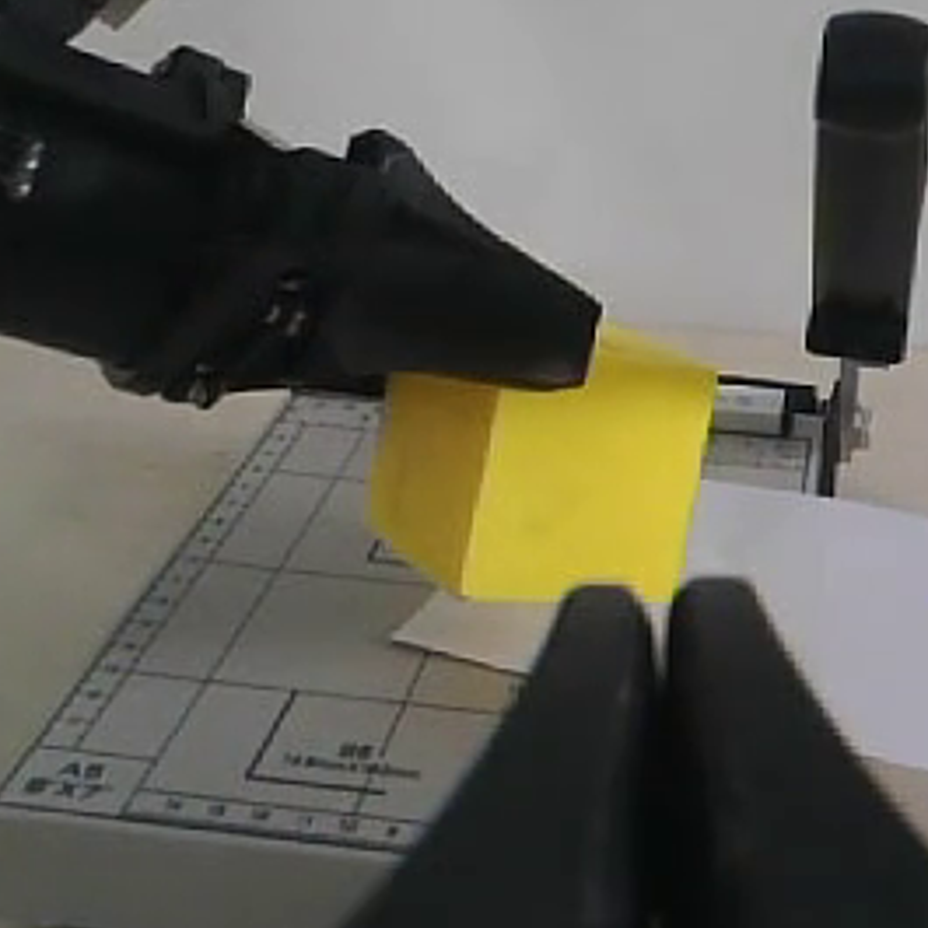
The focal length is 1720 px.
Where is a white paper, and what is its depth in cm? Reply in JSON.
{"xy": [887, 604], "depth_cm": 47.0}
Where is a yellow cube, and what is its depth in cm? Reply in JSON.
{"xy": [513, 492], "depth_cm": 39.3}
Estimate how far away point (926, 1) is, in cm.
65.4
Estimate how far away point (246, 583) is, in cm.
47.3
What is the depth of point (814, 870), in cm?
8.0
